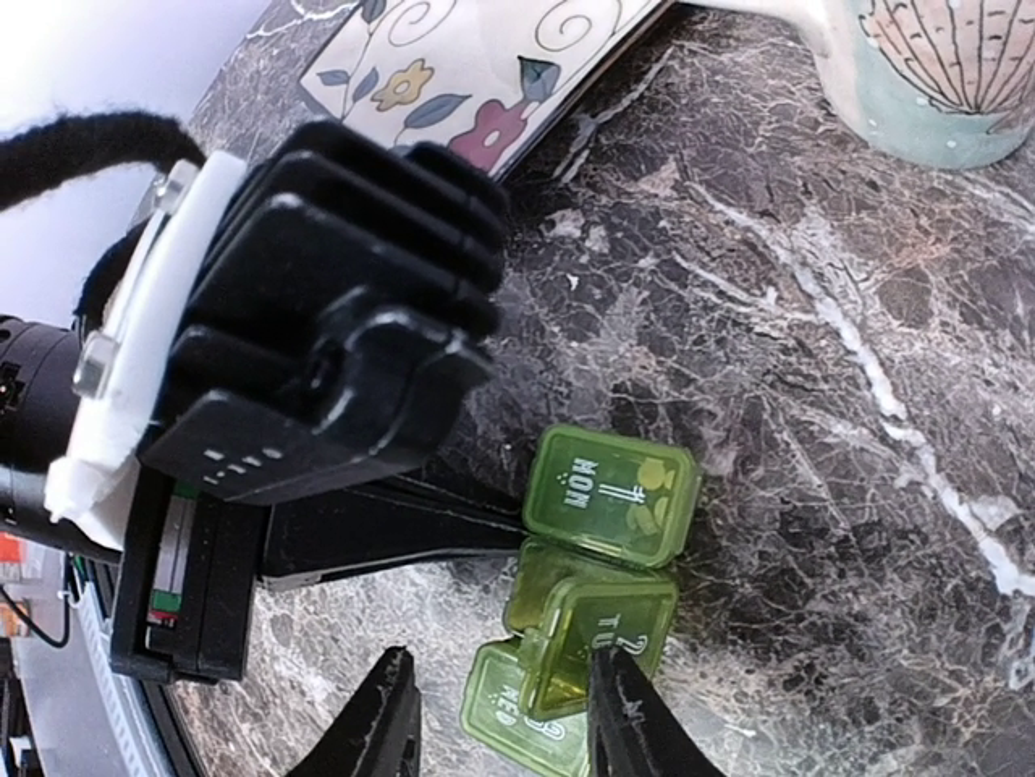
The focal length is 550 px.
Looking at this image, is the lid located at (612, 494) too wide for a gripper whose fingers open to 70 millimeters?
Options: No | Yes
Answer:
No
So if the mug located at (929, 80) were to go to where the lid located at (612, 494) is, what's that move in the camera's left/right, up/down and forward/back?
Options: right: 71 millimeters, then up: 95 millimeters, then forward: 41 millimeters | left: 71 millimeters, then up: 95 millimeters, then forward: 41 millimeters | left: 71 millimeters, then down: 95 millimeters, then forward: 41 millimeters | right: 71 millimeters, then down: 95 millimeters, then forward: 41 millimeters
Answer:
left: 71 millimeters, then down: 95 millimeters, then forward: 41 millimeters
